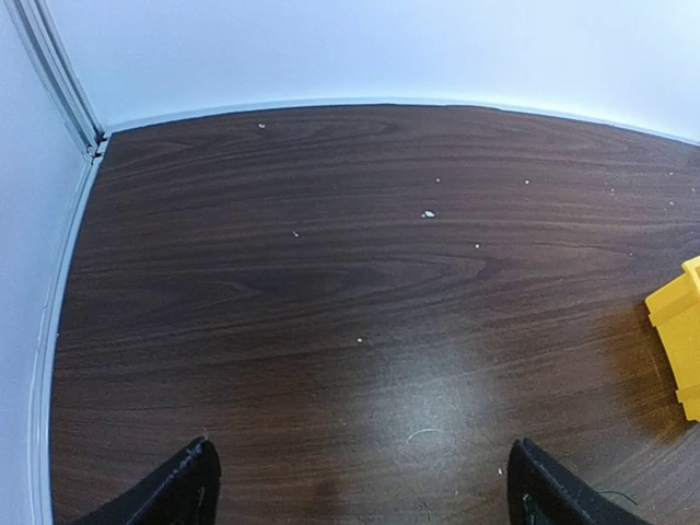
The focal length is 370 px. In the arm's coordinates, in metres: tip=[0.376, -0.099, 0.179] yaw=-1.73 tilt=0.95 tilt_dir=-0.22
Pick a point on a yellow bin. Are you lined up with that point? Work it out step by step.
Yellow bin: pixel (674, 305)
Spot straight below the gripper: (344, 465)
Error right in the picture ≈ 0.325 m
Error up in the picture ≈ 0.112 m
Picture right, in the arm's axes = (cos(yaw), sin(yaw)) = (cos(-1.73), sin(-1.73)) = (-0.159, -0.987)
Picture up, in the arm's axes = (-sin(yaw), cos(yaw)) = (0.987, -0.159)
Move = error right * picture right + error up * picture up = 0.325 * (-0.159, -0.987) + 0.112 * (0.987, -0.159) = (0.059, -0.339) m
Target = tip + move = (0.376, -0.099) + (0.059, -0.339) = (0.435, -0.438) m
Length of the move = sqrt(0.059^2 + (-0.339)^2) = 0.344 m
Lined up (within 0.02 m)? 0.344 >= 0.02, so no
